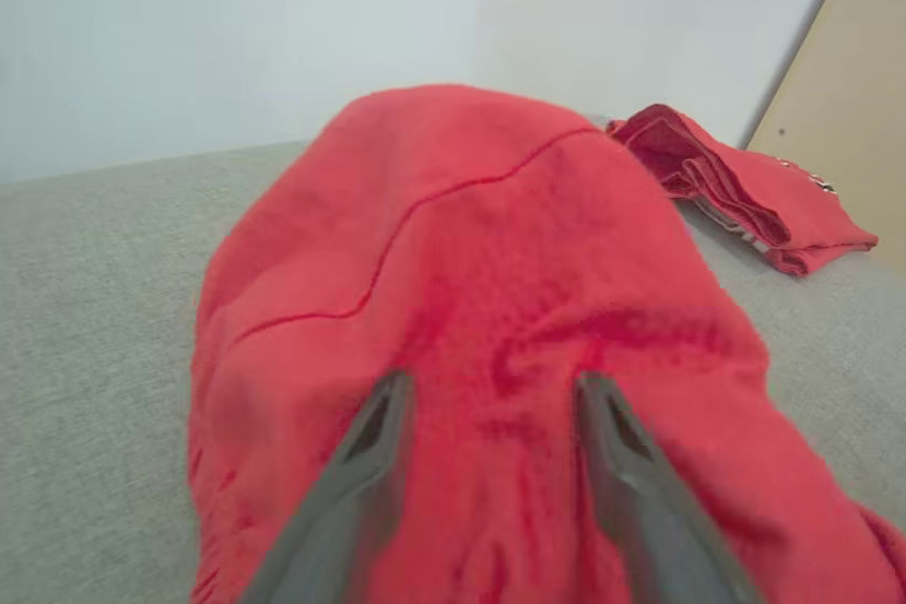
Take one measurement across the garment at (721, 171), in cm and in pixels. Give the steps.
True size ~ 17.6 cm
Endpoints: (636, 113), (842, 253)
Size in the image = sqrt((842 - 636)**2 + (253 - 113)**2) = 249 px
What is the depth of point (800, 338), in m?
0.29
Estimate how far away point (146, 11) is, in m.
0.38
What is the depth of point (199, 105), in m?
0.44
